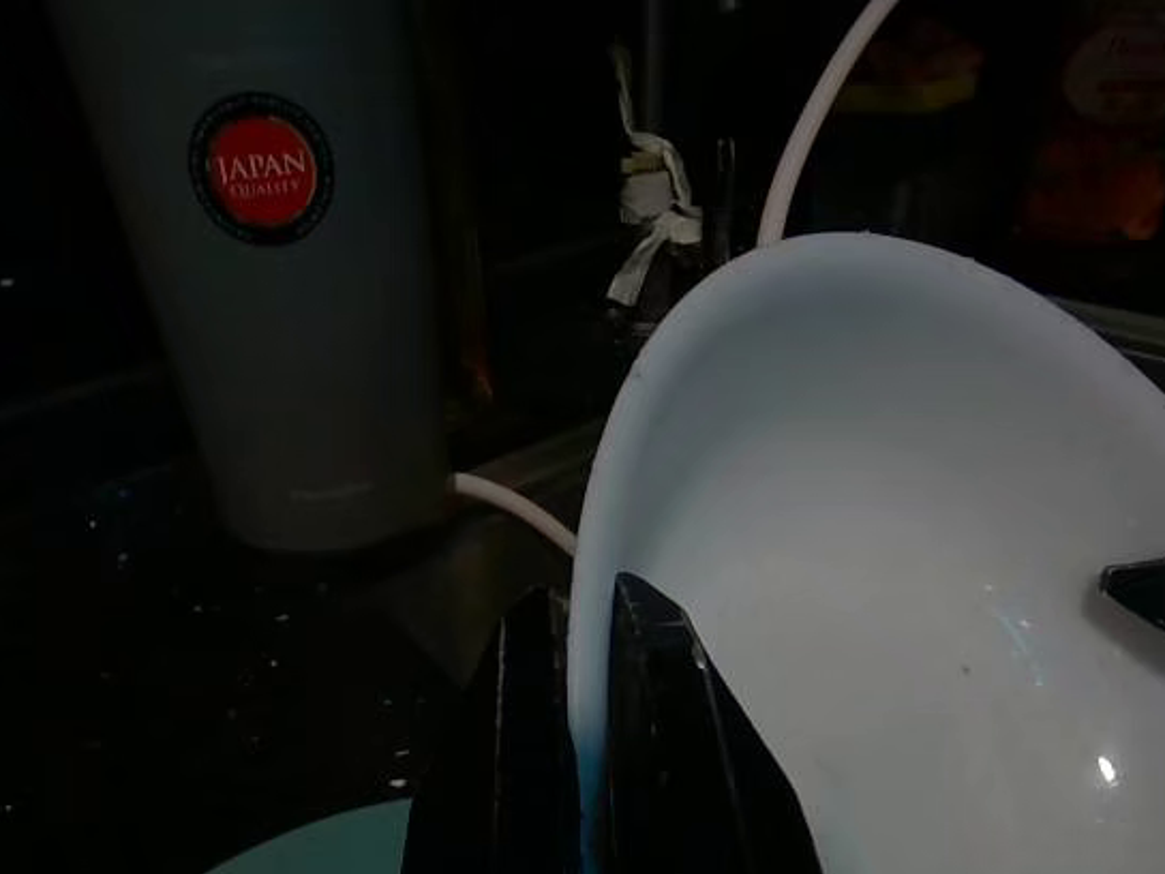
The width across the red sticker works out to 0.045 meters.
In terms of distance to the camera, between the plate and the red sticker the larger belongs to the red sticker.
